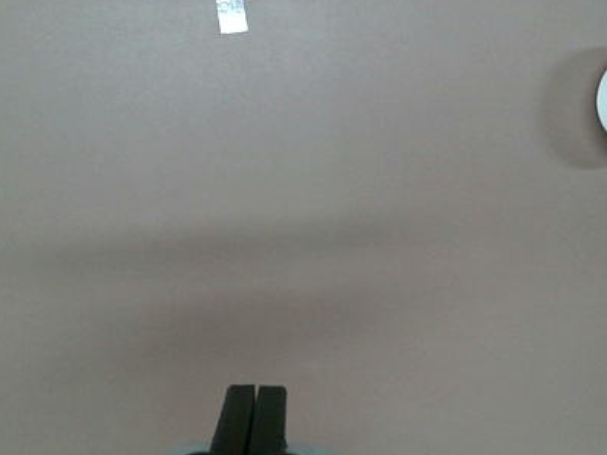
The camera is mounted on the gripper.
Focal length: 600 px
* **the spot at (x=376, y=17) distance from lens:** 546 mm.
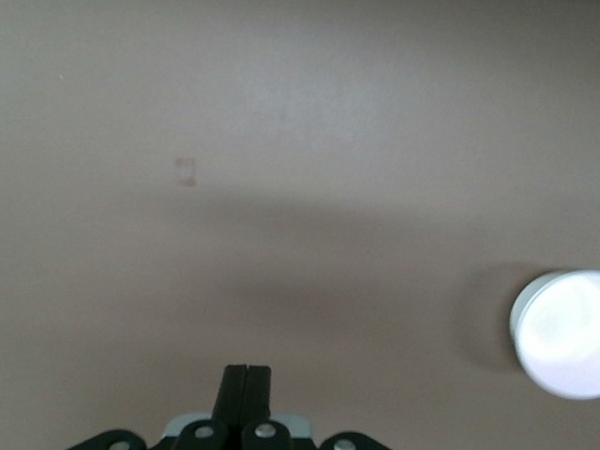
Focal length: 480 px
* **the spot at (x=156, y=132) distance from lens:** 486 mm.
